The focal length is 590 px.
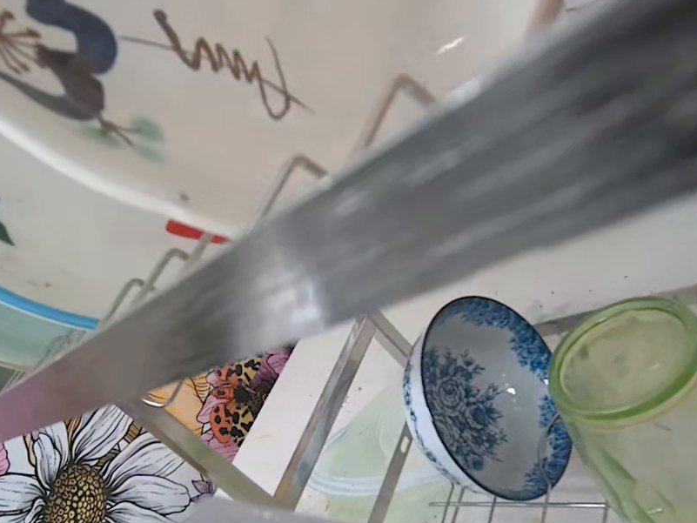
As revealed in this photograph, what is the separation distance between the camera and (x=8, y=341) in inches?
7.87

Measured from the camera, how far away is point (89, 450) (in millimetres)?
684

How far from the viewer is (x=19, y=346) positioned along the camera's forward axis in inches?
7.91

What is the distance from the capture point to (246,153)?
5.26 inches

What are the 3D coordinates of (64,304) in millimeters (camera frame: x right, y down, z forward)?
(-81, 12, 156)

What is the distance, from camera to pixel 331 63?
0.162m

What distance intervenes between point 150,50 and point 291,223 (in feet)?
0.346

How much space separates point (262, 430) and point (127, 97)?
0.667 m

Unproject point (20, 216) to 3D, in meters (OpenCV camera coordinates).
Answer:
(-0.098, -0.012, 0.164)

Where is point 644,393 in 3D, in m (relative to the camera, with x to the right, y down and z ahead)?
(0.114, 0.051, 0.247)

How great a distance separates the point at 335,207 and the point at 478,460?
37.1 cm

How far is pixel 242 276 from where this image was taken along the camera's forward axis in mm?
54

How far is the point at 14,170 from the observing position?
0.169m

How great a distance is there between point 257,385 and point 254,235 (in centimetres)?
85.2

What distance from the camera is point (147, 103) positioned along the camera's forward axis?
127 millimetres

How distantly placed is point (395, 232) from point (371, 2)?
0.500 feet

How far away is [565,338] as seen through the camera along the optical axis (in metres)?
0.291
